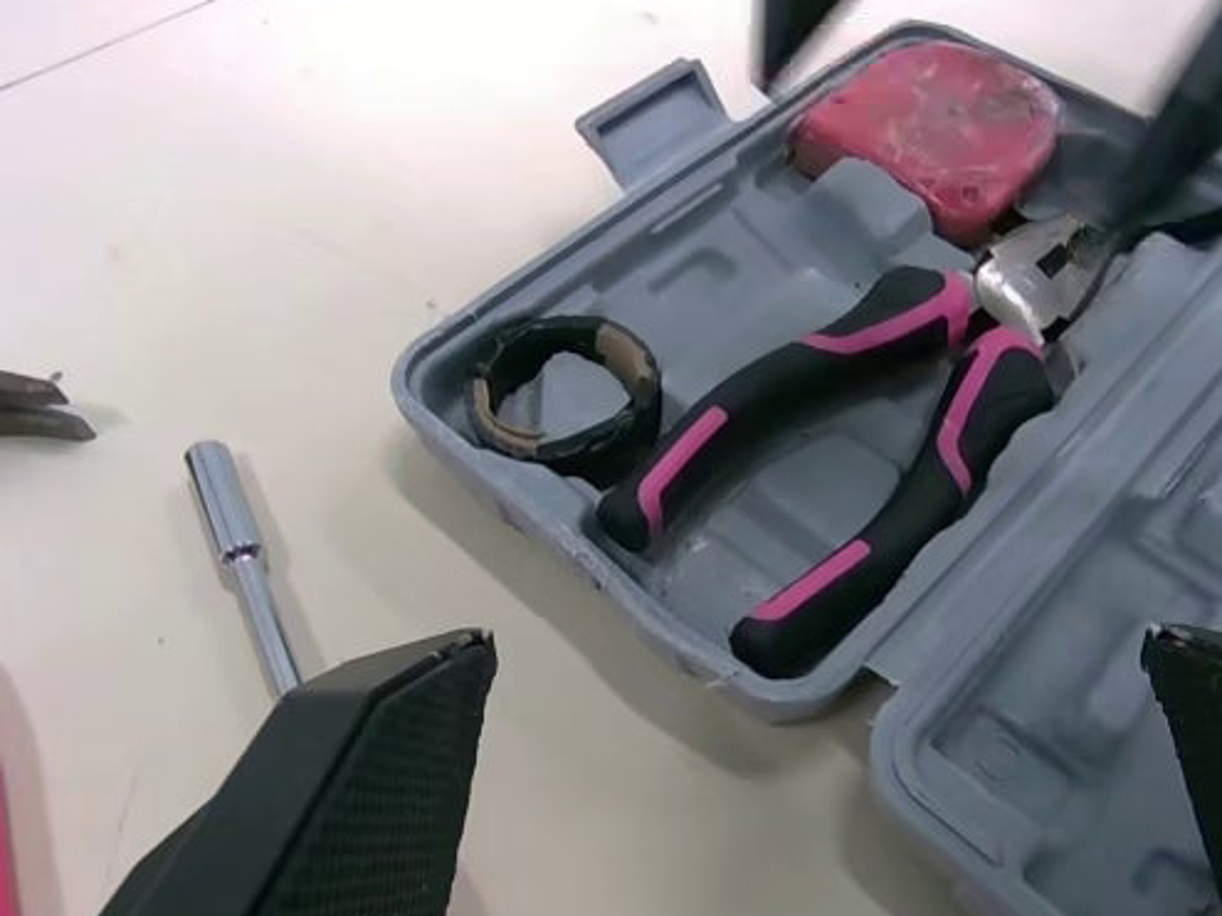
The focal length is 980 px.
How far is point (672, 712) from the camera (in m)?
0.204
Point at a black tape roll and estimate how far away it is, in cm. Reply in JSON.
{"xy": [611, 448], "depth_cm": 20.7}
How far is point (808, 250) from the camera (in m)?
0.264
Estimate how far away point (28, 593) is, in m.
0.215
